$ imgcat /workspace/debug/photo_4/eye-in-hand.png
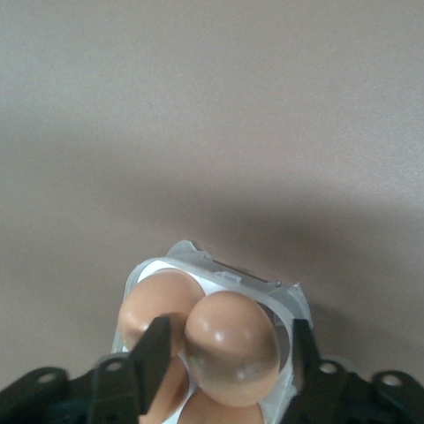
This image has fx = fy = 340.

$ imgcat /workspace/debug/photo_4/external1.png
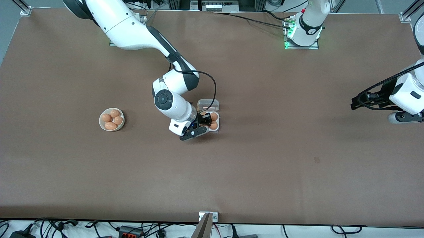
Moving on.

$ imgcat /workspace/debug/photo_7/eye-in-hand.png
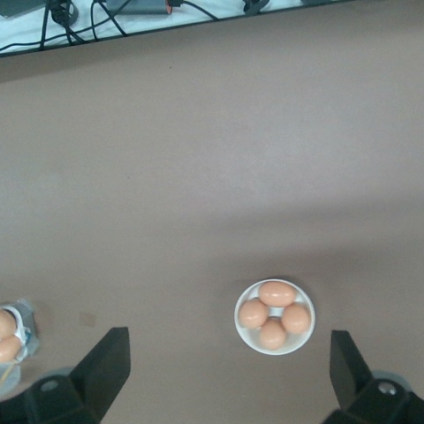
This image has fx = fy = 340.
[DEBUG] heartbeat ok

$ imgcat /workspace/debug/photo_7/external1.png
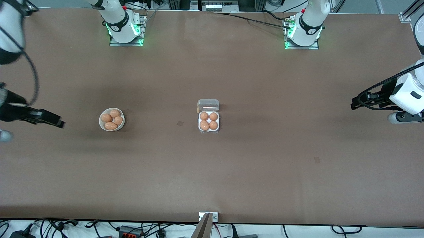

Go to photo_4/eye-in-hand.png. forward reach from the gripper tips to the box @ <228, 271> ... 4.1 cm
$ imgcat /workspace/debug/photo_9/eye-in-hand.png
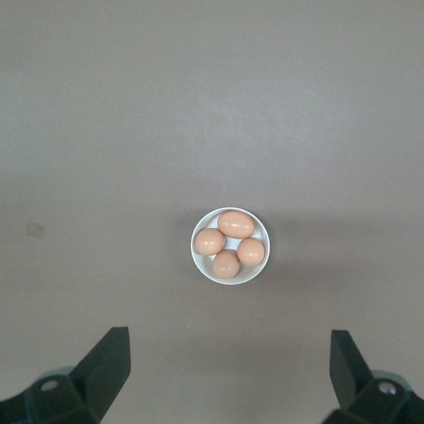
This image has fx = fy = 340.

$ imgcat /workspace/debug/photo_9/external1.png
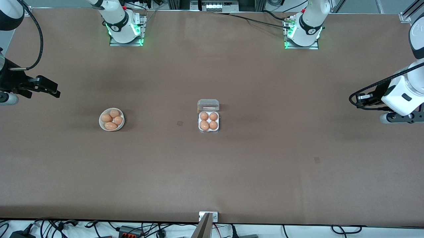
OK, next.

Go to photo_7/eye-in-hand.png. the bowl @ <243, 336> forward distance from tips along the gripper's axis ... 34.7 cm
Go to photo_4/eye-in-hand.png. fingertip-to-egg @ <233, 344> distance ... 1.9 cm
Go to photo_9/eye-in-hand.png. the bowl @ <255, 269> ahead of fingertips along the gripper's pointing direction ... 35.5 cm
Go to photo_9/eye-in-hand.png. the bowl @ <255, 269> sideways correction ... Right: 1.4 cm
